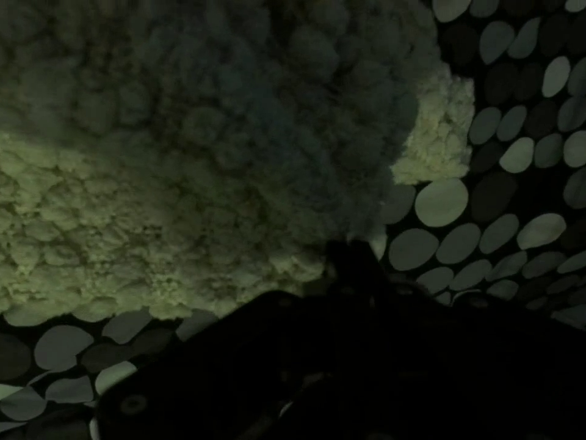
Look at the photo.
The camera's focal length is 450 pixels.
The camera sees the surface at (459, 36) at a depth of 0.351 meters.
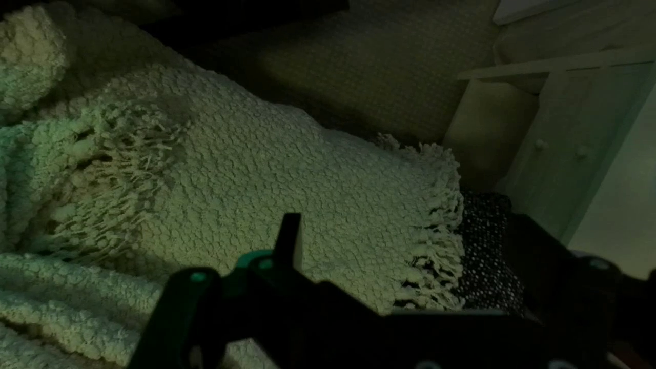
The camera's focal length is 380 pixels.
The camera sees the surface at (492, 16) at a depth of 1.127 meters.
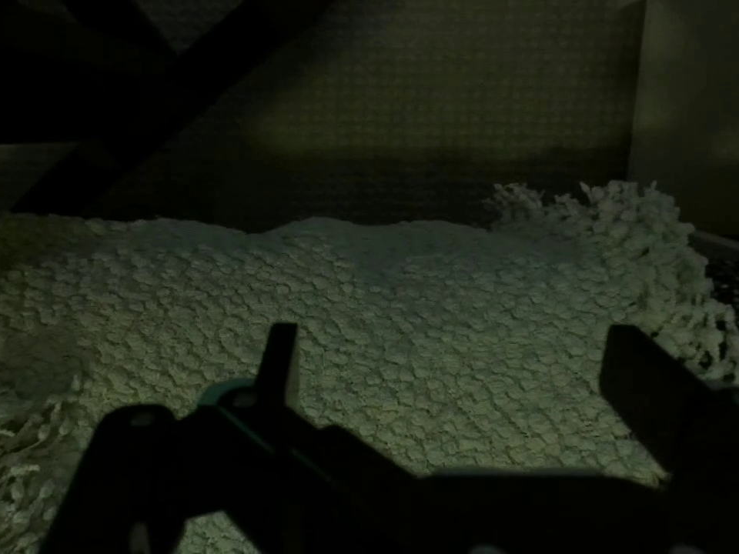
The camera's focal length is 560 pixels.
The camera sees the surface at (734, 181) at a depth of 0.826 meters.
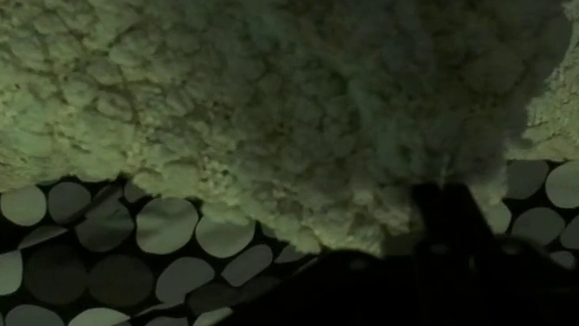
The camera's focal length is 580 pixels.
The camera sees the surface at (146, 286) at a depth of 0.429 meters.
